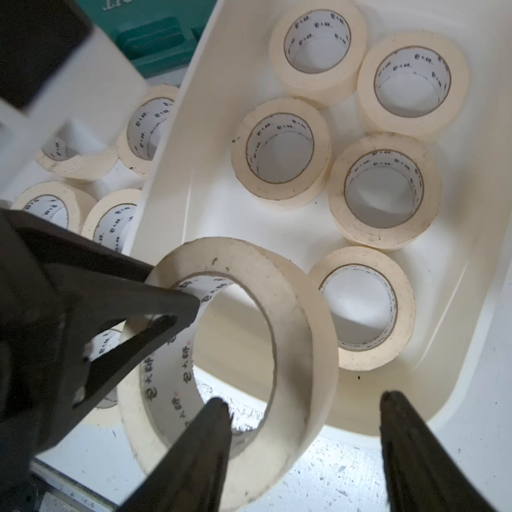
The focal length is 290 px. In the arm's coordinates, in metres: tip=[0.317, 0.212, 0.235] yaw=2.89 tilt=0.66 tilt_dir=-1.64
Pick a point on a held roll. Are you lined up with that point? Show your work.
Held roll: pixel (297, 319)
Spot straight below the gripper: (306, 397)
Offset right in the picture ≈ -0.004 m
Offset up in the picture ≈ 0.028 m
Picture right, in the arm's axes = (cos(yaw), sin(yaw)) = (cos(2.89), sin(2.89)) = (-0.969, 0.249)
Picture up, in the arm's axes = (-sin(yaw), cos(yaw)) = (-0.249, -0.969)
Move = offset right × picture right + offset up × picture up = -0.004 × (-0.969, 0.249) + 0.028 × (-0.249, -0.969) = (-0.003, -0.028) m
Target = tip + move = (0.317, 0.212) + (-0.003, -0.028) = (0.314, 0.184) m
Length of the move = √((-0.003)² + (-0.028)²) = 0.028 m
Lined up (within 0.02 m)? 0.028 ≥ 0.02, so no
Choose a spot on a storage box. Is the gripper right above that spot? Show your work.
Storage box: pixel (474, 310)
Spot straight below the gripper: (306, 397)
Offset right in the picture ≈ 0.121 m
Offset up in the picture ≈ 0.032 m
Picture right, in the arm's axes = (cos(yaw), sin(yaw)) = (cos(2.89), sin(2.89)) = (-0.969, 0.249)
Picture up, in the arm's axes = (-sin(yaw), cos(yaw)) = (-0.249, -0.969)
Move = offset right × picture right + offset up × picture up = 0.121 × (-0.969, 0.249) + 0.032 × (-0.249, -0.969) = (-0.125, -0.001) m
Target = tip + move = (0.317, 0.212) + (-0.125, -0.001) = (0.192, 0.211) m
Length of the move = √((-0.125)² + (-0.001)²) = 0.125 m
Lined up (within 0.02 m)? 0.125 ≥ 0.02, so no
